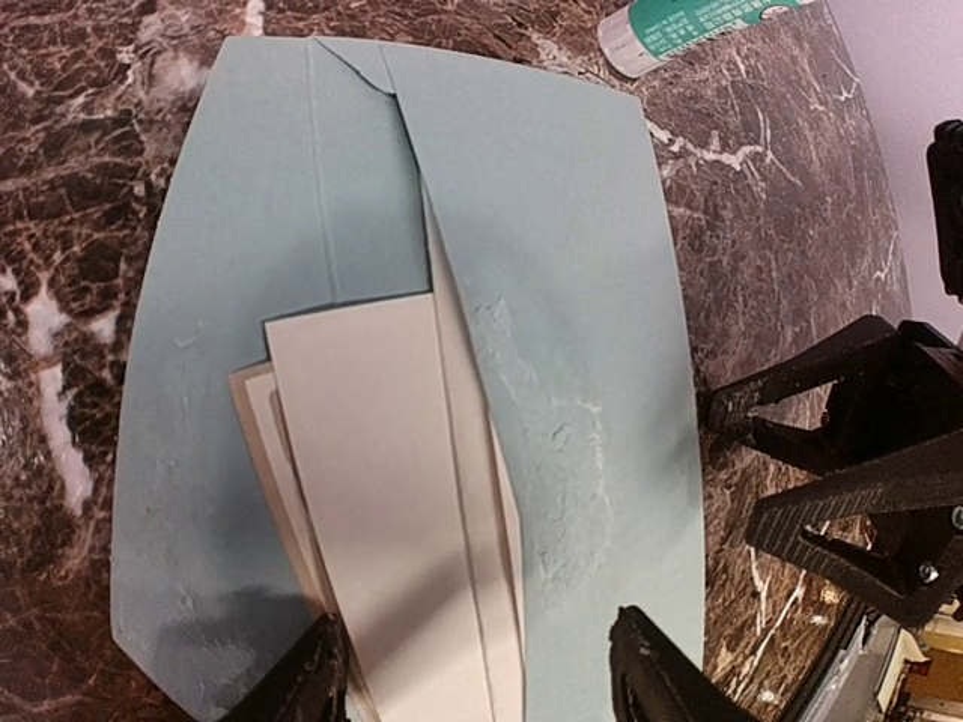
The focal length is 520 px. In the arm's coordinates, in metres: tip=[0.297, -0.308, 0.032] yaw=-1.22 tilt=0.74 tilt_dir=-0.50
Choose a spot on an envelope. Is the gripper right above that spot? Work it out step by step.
Envelope: pixel (292, 214)
Where the gripper would land: (443, 612)
Error right in the image ~ -0.031 m
Error up in the image ~ 0.083 m
Image right, in the arm's axes = (cos(yaw), sin(yaw)) = (cos(-1.22), sin(-1.22)) = (0.344, -0.939)
Image up, in the arm's axes = (-sin(yaw), cos(yaw)) = (0.939, 0.344)
Move = error right * image right + error up * image up = -0.031 * (0.344, -0.939) + 0.083 * (0.939, 0.344) = (0.067, 0.058) m
Goal = tip + move = (0.297, -0.308) + (0.067, 0.058) = (0.364, -0.250) m
Distance to move = sqrt(0.067**2 + 0.058**2) = 0.089 m
Lined up (within 0.02 m)? 0.089 >= 0.02, so no
